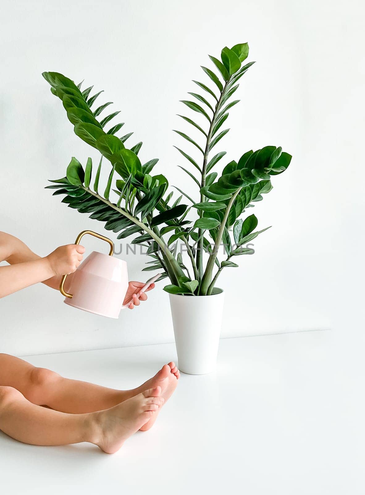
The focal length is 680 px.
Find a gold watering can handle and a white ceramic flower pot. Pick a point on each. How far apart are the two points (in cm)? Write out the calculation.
Gold watering can handle: pixel (78, 242), depth ≈ 147.1 cm
White ceramic flower pot: pixel (197, 330), depth ≈ 161.2 cm
Offset across the image ≈ 33.1 cm
Depth offset = 161.2 − 147.1 = 14.1 cm
Distance = √(offset across the image² + depth offset²) = √(33.1² + 14.1²) = 36.0 cm
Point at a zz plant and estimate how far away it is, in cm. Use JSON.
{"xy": [151, 191], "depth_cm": 149.6}
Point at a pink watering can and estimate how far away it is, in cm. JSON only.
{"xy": [98, 282], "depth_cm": 138.9}
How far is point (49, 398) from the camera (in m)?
1.43
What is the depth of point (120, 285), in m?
1.42
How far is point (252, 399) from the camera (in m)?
1.50
